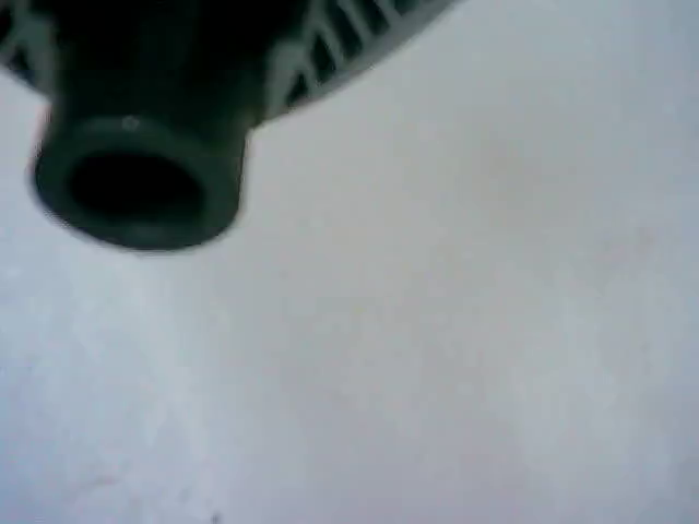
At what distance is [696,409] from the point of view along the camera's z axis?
18.7 cm

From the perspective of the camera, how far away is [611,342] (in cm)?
19.3

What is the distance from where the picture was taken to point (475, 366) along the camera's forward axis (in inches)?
8.20

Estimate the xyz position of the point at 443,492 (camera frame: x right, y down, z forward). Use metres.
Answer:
(0.044, 0.104, 0.216)

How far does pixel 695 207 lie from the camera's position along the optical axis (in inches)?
7.14

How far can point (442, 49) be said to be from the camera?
201mm

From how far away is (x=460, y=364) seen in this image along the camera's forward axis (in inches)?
8.26

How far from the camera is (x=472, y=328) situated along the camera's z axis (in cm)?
20.7

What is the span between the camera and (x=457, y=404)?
21.2cm

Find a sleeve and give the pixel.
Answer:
[137,180]
